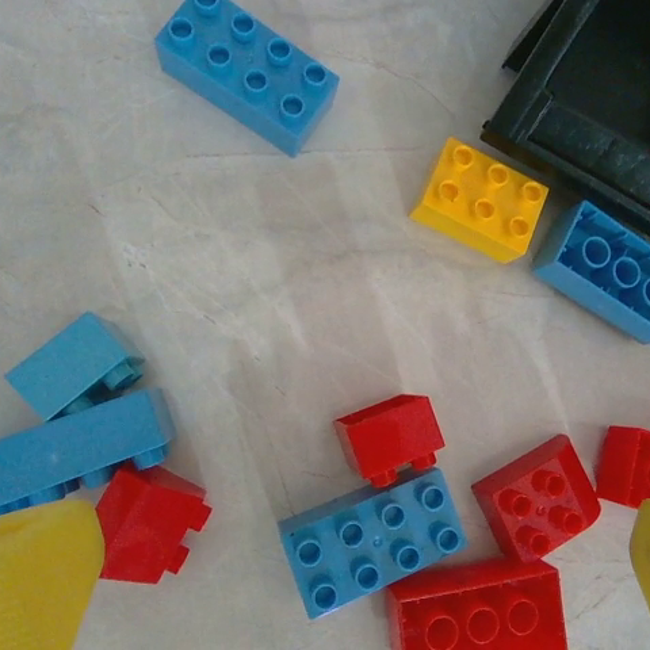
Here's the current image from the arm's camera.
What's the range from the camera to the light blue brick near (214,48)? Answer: approx. 194 mm
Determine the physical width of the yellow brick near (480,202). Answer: approx. 46 mm
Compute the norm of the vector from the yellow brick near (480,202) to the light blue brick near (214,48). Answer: approx. 115 mm
